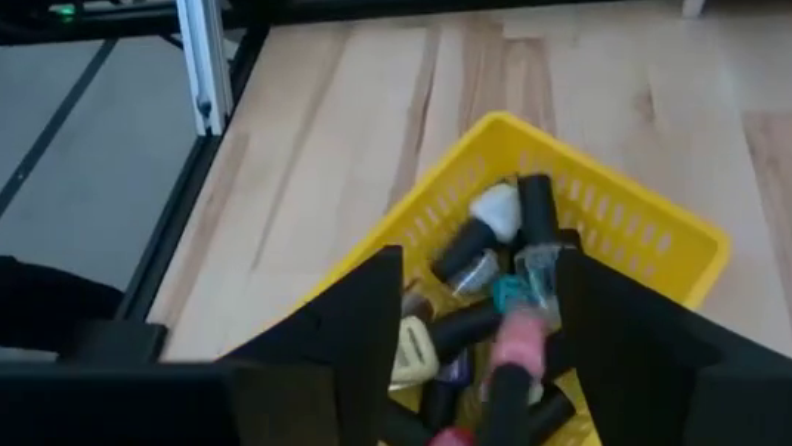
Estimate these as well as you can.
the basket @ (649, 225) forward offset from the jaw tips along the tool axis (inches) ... 3.1
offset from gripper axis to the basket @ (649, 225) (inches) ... right 2.9 and down 1.0
